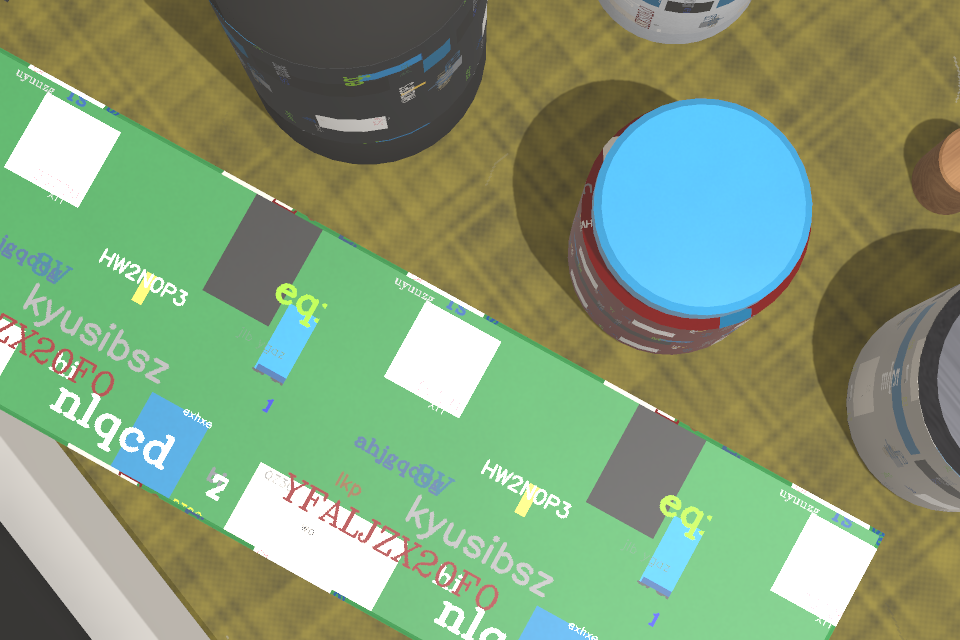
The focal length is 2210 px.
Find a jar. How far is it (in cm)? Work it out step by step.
Pixel: (689, 226)
Edge pixels: (617, 132), (754, 315)
Span in the image = √((754 − 617)² + (315 − 132)²) = 229 px
Actual span ≈ 6.3 cm
Depth = focal length × actual span ÷ span in the image = 2210 × 6.3 ÷ 229 = 60.8 cm
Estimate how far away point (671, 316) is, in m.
0.598
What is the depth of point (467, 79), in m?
0.654
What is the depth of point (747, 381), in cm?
69.5
